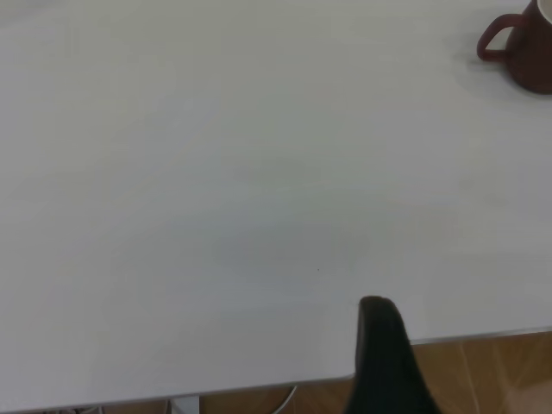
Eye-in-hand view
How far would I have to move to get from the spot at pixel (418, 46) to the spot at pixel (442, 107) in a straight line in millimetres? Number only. 77
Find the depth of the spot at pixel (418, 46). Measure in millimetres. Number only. 549
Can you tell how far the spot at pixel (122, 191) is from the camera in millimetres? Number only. 493
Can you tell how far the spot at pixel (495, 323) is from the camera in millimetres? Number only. 433
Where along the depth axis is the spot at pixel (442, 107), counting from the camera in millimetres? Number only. 518
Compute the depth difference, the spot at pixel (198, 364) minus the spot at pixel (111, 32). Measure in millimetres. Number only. -142
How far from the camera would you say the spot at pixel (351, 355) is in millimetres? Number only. 426
